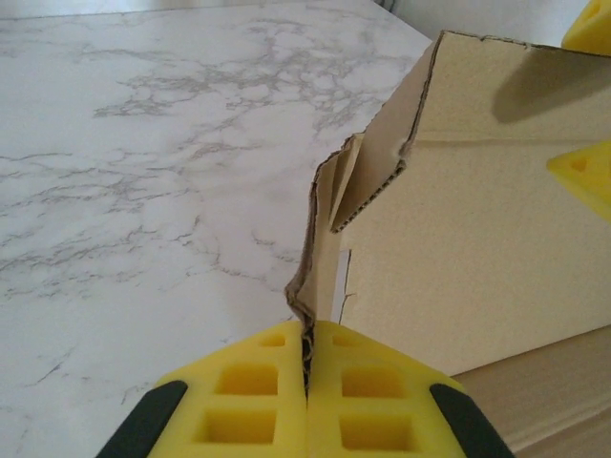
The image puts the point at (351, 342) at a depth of 3.1 inches.
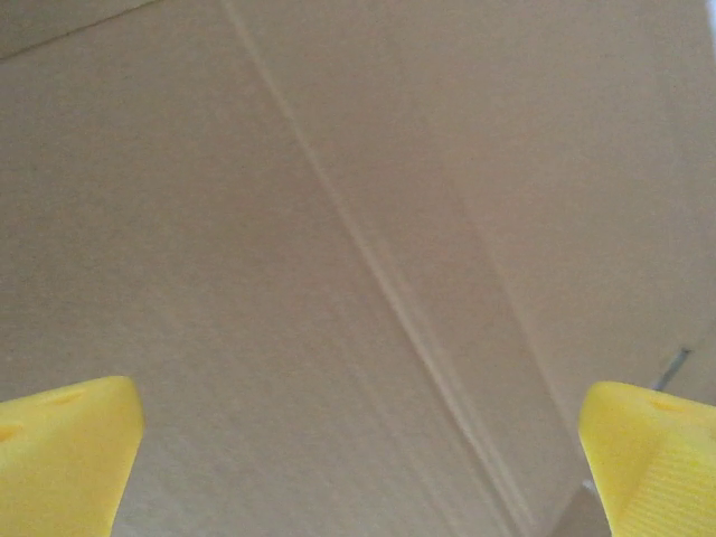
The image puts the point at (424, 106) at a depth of 6.7 inches.
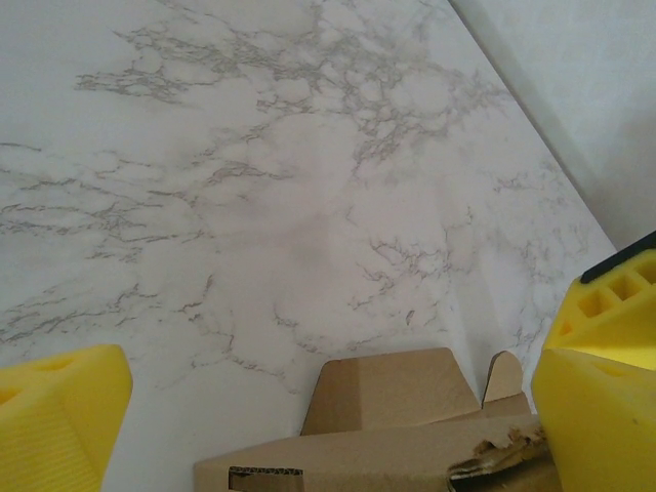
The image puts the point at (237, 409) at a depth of 8.1 inches.
